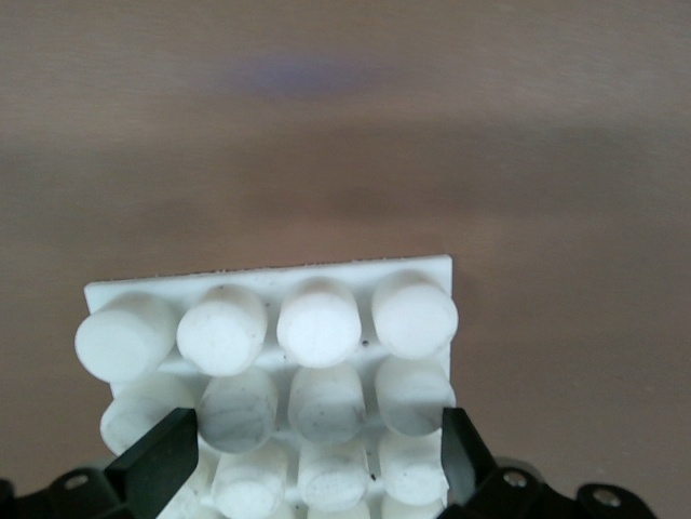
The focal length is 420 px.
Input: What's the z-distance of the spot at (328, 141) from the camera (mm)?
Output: Around 137 mm
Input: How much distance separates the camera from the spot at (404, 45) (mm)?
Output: Around 130 mm
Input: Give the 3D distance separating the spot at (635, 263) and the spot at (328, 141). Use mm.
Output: Around 125 mm
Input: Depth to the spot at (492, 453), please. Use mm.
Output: Around 188 mm
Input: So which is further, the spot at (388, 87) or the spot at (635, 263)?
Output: The spot at (635, 263)
